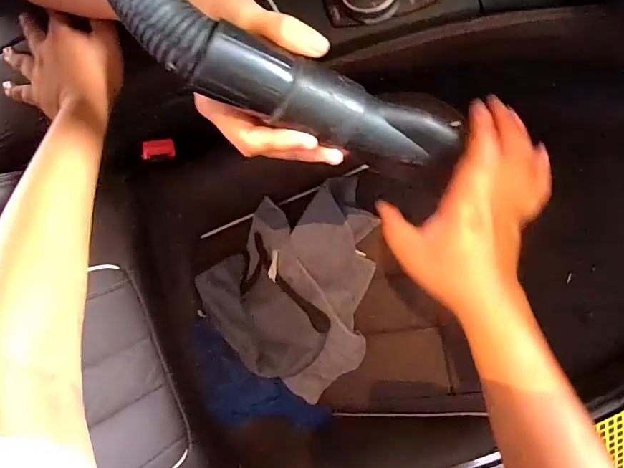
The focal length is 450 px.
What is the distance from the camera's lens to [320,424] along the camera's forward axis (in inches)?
23.28

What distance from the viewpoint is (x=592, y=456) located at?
26.4 cm

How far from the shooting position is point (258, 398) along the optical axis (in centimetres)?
57.9

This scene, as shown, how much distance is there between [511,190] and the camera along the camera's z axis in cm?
30.2

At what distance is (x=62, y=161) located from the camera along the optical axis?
0.29 metres

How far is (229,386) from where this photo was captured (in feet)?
1.91

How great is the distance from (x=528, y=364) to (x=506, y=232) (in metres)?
0.10

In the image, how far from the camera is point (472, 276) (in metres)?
0.30

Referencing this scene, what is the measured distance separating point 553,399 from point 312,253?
12.08 inches

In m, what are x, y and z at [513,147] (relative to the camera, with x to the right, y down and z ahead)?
(0.143, -0.062, 0.292)

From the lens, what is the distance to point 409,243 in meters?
0.33

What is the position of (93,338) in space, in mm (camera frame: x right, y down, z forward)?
(-268, 126, 479)

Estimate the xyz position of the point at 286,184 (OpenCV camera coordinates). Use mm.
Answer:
(-32, -61, 554)

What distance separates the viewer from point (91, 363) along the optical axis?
1.559 ft
